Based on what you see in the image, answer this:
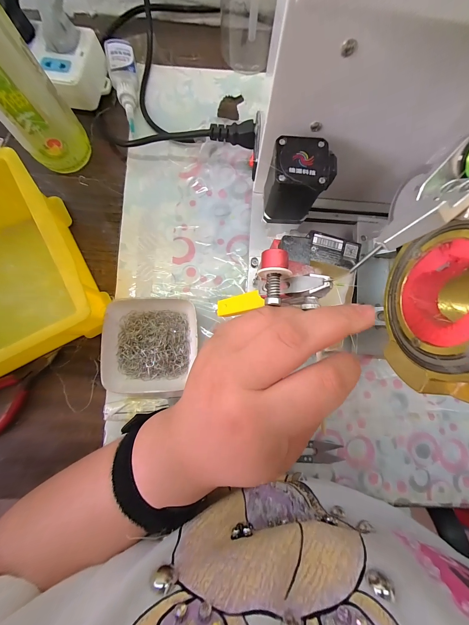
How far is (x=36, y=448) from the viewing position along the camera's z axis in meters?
0.26

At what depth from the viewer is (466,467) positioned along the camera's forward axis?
0.27 m

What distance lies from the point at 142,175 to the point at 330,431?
1.242 ft

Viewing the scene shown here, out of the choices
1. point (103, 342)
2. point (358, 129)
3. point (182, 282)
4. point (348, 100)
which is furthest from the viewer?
point (182, 282)

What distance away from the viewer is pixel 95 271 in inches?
10.99

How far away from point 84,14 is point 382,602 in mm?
660

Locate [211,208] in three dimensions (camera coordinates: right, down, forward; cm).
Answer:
(-2.8, -13.0, 29.4)

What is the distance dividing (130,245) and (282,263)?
8.69 inches

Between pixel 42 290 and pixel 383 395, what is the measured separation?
1.581 ft

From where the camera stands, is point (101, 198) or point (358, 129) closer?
point (358, 129)

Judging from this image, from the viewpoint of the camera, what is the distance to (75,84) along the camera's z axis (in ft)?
0.87

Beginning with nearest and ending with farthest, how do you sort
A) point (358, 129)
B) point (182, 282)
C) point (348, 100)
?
point (348, 100)
point (358, 129)
point (182, 282)

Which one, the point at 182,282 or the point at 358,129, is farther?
the point at 182,282

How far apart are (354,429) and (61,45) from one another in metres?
0.54

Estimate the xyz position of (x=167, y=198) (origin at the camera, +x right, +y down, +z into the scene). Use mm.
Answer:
(-83, -141, 294)

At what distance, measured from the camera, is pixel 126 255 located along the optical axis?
0.28 m

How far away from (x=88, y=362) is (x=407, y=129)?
37.3cm

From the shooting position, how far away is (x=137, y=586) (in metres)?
0.12

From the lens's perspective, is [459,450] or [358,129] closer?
[358,129]

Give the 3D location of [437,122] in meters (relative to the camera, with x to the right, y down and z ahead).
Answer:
(0.156, -0.146, 0.181)

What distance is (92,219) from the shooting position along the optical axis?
0.29 metres

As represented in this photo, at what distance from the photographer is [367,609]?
0.398 feet

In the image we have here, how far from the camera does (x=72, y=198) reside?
291 mm
